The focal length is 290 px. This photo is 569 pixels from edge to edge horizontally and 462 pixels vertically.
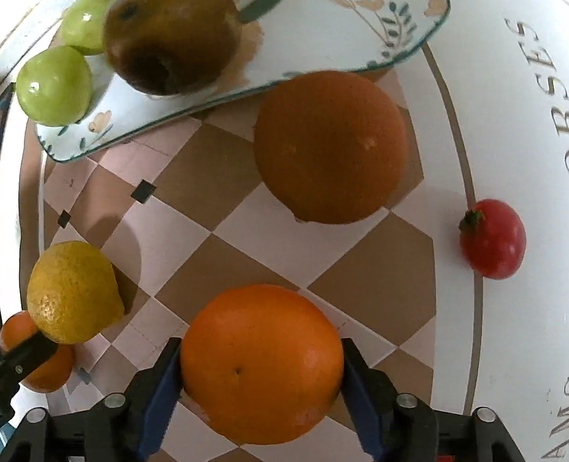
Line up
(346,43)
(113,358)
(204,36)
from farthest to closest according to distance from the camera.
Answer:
(113,358)
(346,43)
(204,36)

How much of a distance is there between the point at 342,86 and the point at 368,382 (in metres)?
0.091

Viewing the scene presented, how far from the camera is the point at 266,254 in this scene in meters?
0.130

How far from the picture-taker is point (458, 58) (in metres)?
0.114

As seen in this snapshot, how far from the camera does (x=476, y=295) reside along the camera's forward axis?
10.8 centimetres

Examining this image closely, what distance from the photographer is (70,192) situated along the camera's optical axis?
166 mm

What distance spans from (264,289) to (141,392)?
55mm

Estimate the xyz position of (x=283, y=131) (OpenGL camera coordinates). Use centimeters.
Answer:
(0.0, 3.0, -8.4)

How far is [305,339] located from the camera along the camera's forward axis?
0.085 m

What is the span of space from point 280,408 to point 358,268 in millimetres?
67

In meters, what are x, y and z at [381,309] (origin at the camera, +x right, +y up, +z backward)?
(0.043, -0.033, -0.117)

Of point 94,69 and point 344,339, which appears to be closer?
point 344,339

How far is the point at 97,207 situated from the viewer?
6.20 inches

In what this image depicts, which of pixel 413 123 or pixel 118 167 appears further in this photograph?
pixel 118 167

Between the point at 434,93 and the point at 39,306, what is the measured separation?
0.219 meters

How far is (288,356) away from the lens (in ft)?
0.265

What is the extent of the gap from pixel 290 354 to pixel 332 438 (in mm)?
78

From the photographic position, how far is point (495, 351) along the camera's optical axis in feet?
0.336

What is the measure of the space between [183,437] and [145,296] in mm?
91

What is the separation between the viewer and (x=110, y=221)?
15.4 cm

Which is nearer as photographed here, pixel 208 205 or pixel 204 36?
pixel 204 36

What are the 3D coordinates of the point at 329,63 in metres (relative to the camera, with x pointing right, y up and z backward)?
(0.022, 0.077, -0.116)

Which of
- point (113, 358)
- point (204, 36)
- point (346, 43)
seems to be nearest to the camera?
point (204, 36)
